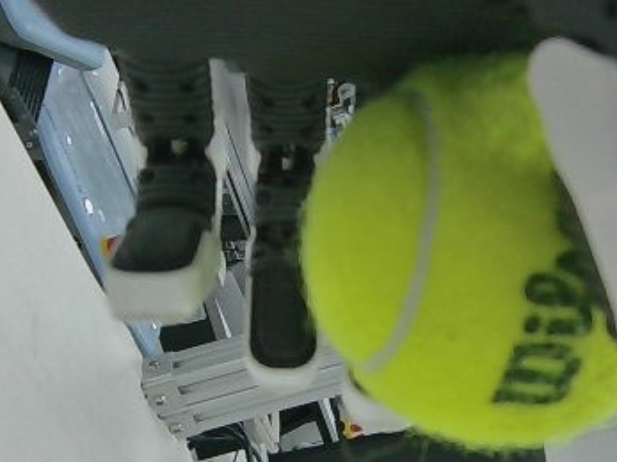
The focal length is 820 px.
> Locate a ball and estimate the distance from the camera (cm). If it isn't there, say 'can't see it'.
x=459, y=274, 10.4 cm
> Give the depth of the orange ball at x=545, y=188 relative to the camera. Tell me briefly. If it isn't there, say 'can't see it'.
can't see it
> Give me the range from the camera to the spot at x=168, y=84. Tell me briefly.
Maybe 15.6 cm.
